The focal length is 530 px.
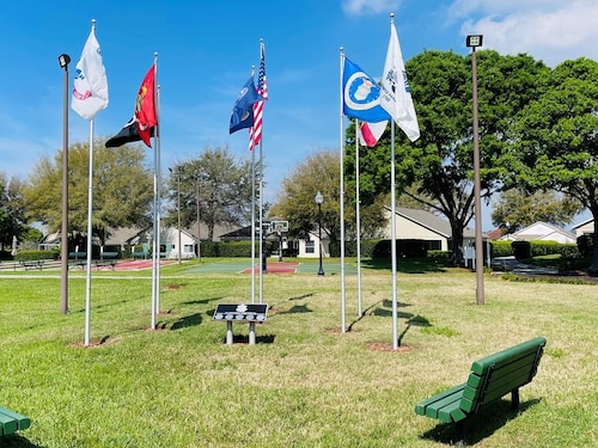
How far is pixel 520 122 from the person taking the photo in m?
27.3

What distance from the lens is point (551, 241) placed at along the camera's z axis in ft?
208

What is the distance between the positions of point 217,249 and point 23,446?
182 feet

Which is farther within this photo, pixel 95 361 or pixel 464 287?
pixel 464 287

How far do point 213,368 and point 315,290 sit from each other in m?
11.2

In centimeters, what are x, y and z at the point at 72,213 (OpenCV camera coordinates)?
(-2372, -112, 5374)

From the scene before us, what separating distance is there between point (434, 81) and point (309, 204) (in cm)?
2646

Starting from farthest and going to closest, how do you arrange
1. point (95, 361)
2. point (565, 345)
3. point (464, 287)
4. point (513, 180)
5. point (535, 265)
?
point (535, 265), point (513, 180), point (464, 287), point (565, 345), point (95, 361)

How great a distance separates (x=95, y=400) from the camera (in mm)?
5926

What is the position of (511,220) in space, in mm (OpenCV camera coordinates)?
(29398, -562, 75052)

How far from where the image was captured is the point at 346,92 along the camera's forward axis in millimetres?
9503

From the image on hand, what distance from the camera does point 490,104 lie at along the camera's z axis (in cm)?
2893

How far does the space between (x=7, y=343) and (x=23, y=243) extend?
249 feet

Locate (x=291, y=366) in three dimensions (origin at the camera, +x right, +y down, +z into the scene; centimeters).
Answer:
(-12, 206, 774)

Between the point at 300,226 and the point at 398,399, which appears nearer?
the point at 398,399

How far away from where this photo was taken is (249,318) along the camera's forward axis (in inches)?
347

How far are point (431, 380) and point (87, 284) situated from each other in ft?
19.6

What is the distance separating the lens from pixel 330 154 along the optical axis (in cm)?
5617

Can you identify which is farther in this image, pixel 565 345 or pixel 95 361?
pixel 565 345

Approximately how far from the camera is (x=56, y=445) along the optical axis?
468cm

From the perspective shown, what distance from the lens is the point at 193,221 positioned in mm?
69819

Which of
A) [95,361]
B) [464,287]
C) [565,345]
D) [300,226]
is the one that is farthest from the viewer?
[300,226]

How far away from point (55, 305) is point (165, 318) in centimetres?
502
